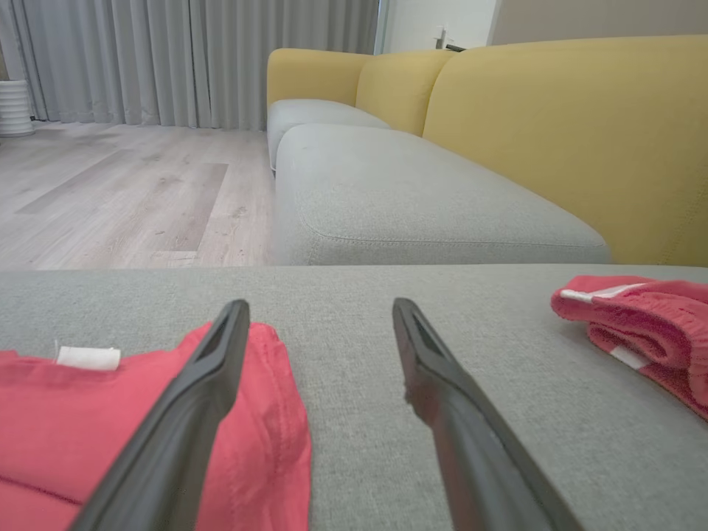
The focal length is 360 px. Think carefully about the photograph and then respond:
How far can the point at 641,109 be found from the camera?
681 mm

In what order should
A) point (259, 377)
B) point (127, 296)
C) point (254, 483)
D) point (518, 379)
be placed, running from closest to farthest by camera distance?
point (254, 483) < point (259, 377) < point (518, 379) < point (127, 296)

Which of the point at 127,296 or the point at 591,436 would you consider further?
the point at 127,296

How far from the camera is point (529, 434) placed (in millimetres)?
191

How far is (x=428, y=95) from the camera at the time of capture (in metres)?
1.532

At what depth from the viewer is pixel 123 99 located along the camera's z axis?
288.8cm

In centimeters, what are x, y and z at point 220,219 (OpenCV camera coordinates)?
(-51.4, -17.8, 135.3)

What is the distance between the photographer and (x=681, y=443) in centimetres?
20.0

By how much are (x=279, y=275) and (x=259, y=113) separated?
330.2 centimetres

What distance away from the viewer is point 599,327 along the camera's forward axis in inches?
10.73

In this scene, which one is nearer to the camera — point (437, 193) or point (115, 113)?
point (437, 193)

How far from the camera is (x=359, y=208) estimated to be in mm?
580

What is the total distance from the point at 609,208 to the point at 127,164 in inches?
83.48

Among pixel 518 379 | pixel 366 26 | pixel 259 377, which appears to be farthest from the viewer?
pixel 366 26

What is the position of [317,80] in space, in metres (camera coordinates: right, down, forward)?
(-0.249, -1.256, 2.480)

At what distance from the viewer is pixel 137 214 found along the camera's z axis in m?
1.306

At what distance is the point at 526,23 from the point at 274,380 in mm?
1718

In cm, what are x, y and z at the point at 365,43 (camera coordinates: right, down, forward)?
(9.5, -190.9, 317.9)

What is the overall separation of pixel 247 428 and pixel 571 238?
63.5 cm

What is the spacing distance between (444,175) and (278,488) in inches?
27.64

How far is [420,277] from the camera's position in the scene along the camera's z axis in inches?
13.88

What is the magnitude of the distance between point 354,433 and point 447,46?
7.363 feet

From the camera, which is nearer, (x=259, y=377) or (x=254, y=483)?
(x=254, y=483)
